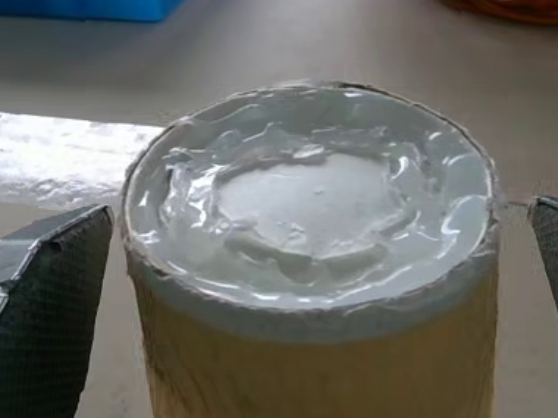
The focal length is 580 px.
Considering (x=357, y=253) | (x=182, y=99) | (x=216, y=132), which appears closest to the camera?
(x=357, y=253)

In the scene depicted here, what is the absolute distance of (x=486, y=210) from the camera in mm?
79

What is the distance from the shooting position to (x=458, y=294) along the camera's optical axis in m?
0.07

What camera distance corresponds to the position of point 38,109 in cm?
26.5

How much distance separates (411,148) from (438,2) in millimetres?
245

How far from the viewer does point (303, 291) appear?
0.07 meters

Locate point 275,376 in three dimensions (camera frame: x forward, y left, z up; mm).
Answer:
(73, 1, -20)

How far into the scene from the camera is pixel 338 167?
0.284 feet

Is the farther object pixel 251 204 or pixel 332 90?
pixel 332 90

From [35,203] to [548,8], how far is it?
24.4cm

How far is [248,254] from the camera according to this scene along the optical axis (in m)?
0.07

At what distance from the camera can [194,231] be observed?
7.1 centimetres

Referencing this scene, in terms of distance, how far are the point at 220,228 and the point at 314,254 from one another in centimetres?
1.2

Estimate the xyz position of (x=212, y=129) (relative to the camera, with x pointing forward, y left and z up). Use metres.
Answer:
(0.095, 0.011, 0.013)

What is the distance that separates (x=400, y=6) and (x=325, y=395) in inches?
10.79

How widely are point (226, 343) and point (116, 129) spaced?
190 mm

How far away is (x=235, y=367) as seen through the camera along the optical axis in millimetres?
74

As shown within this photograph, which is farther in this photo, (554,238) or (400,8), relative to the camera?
(400,8)

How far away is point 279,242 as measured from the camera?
0.228 feet

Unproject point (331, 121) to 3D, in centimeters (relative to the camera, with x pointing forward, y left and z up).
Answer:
(9.5, -0.9, 1.5)

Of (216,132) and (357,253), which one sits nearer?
(357,253)

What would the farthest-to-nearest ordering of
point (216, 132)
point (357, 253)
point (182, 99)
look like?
point (182, 99) > point (216, 132) > point (357, 253)

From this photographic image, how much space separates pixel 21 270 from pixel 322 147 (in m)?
0.05
